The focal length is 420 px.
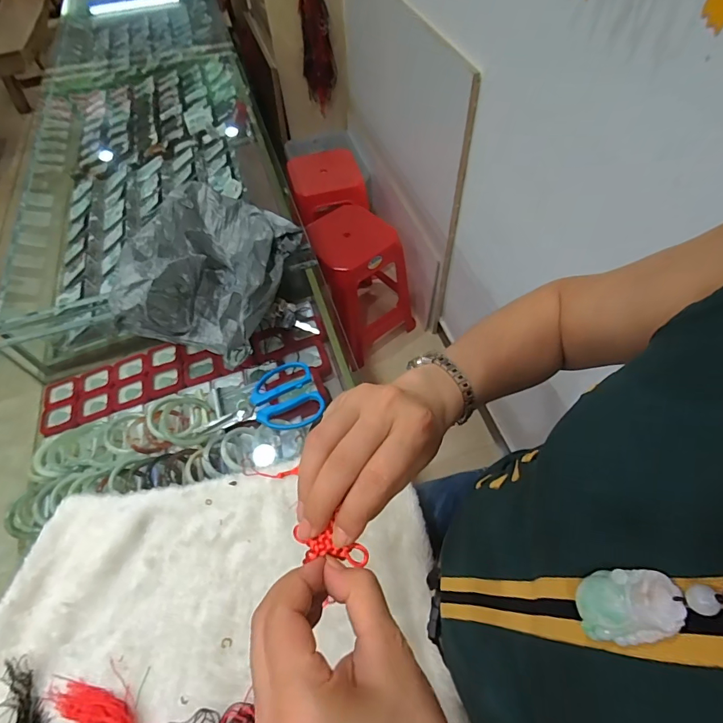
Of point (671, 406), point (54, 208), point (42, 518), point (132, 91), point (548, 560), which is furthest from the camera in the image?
point (132, 91)

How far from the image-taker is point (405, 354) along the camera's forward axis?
1.763 m

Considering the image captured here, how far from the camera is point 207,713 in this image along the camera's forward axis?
1.350 feet

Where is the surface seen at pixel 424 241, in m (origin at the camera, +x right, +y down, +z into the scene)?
(0.237, -0.448, 1.581)

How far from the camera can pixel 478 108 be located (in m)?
1.049

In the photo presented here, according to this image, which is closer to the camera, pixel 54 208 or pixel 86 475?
pixel 86 475

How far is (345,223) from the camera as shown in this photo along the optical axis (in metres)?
1.507

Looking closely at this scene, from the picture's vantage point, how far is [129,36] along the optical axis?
5.365 feet

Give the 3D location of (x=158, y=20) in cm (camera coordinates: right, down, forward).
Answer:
(-79.4, -133.7, 165.4)

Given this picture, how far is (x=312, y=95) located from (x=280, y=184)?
4.547ft

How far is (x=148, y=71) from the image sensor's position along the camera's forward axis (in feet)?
4.830

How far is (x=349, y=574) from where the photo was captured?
0.736 ft

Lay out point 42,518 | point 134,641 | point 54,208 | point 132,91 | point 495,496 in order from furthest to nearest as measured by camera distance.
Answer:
point 132,91 → point 54,208 → point 42,518 → point 134,641 → point 495,496

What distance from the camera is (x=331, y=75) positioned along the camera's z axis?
6.547 feet

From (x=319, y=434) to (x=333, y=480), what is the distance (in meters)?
0.026

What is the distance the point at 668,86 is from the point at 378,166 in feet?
4.341

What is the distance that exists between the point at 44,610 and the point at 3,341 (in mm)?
482

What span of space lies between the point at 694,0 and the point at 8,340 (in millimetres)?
1153

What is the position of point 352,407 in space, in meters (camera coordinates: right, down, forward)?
(-0.005, 0.027, 0.245)

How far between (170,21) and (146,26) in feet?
0.325

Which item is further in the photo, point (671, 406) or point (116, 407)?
point (116, 407)

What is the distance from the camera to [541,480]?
0.967ft

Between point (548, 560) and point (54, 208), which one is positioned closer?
point (548, 560)
